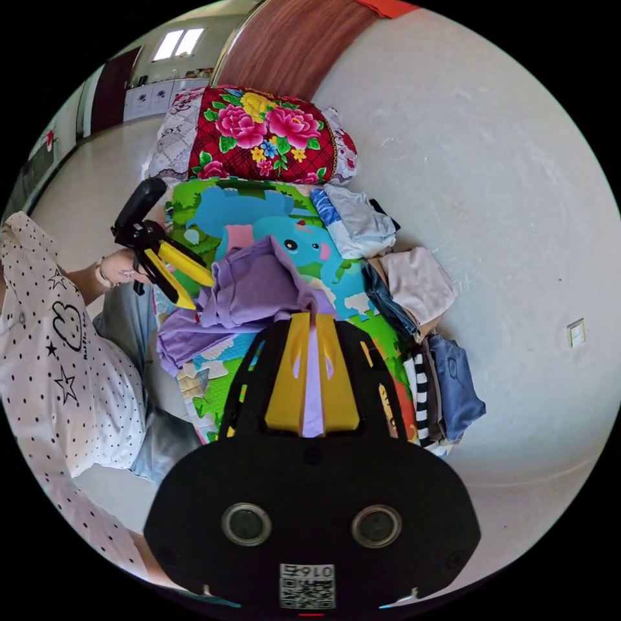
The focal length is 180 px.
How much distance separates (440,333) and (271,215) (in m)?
1.07

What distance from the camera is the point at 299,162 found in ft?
2.42

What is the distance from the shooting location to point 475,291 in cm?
68.6

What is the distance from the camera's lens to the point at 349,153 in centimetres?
83.2

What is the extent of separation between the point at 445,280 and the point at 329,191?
0.72 metres

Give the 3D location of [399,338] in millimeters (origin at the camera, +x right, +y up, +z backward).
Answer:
(381, -99, -735)

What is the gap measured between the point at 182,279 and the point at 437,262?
1.09m

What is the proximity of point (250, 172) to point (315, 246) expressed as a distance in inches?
18.89

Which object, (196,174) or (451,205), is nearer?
(196,174)

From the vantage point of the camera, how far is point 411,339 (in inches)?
26.87

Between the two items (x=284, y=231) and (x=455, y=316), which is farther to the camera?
(x=455, y=316)

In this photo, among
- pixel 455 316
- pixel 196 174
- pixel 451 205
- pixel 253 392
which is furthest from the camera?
pixel 455 316

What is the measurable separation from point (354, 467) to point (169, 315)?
51.3 cm

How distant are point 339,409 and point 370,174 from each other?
130.5cm

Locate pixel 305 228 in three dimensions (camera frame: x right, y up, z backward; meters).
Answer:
(-0.030, 0.379, -0.735)

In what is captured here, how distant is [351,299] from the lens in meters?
0.69

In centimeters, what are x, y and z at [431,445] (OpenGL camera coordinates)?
(47.1, -50.8, -51.3)

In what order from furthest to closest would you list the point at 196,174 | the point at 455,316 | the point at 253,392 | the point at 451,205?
1. the point at 455,316
2. the point at 451,205
3. the point at 196,174
4. the point at 253,392

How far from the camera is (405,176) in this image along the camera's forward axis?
759 mm

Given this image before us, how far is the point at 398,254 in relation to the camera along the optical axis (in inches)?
28.73

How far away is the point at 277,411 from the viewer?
63mm

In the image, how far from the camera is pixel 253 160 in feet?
2.04

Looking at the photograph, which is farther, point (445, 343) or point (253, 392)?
point (445, 343)
